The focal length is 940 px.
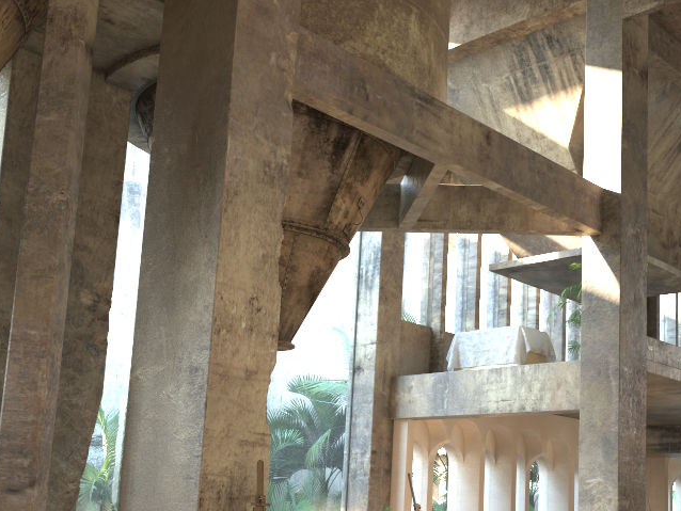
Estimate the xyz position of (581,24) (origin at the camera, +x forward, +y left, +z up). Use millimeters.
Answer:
(14542, -3679, 3515)

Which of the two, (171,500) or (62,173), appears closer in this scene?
(171,500)

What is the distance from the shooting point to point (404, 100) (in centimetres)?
1027

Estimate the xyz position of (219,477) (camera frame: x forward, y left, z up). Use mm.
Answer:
(6831, 889, -1625)

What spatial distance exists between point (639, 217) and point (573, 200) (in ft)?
4.20

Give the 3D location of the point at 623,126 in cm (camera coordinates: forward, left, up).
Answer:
(1301, -393, 179)

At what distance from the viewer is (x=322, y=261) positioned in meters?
11.0

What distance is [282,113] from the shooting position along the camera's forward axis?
7839mm

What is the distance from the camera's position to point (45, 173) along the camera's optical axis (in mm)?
8031

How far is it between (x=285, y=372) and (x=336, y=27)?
4925 cm

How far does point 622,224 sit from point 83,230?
6941 mm

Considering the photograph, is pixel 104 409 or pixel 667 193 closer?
pixel 667 193

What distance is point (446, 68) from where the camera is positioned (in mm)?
11613

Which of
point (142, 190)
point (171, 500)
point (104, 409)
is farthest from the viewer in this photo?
point (142, 190)

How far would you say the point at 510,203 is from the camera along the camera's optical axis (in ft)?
42.8

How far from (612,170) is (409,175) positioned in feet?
9.35

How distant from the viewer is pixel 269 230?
24.7 ft

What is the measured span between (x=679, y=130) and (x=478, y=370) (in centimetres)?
609

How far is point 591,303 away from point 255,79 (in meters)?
6.73

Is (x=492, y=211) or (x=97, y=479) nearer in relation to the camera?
(x=492, y=211)

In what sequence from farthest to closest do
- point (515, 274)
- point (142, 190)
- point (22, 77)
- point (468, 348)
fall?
point (142, 190) → point (515, 274) → point (468, 348) → point (22, 77)

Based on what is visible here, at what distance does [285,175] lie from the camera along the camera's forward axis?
775cm

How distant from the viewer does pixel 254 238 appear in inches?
292
